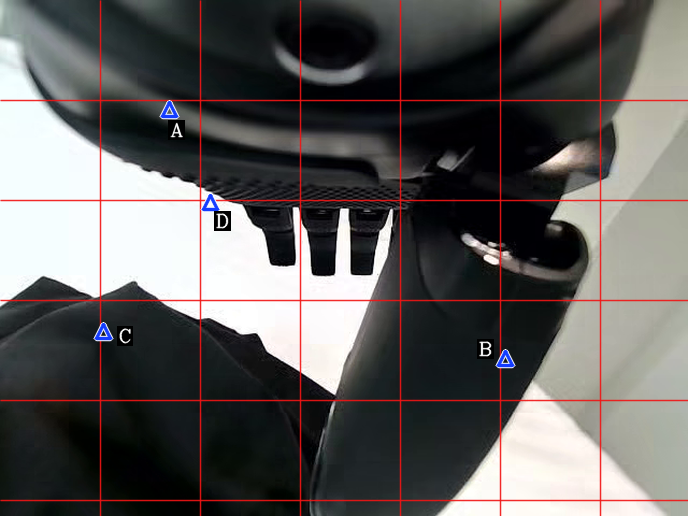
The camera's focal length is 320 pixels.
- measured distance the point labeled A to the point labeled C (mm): 199
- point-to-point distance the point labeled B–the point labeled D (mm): 553
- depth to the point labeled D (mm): 527
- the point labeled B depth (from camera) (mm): 61
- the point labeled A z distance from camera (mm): 53
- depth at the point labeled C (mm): 196
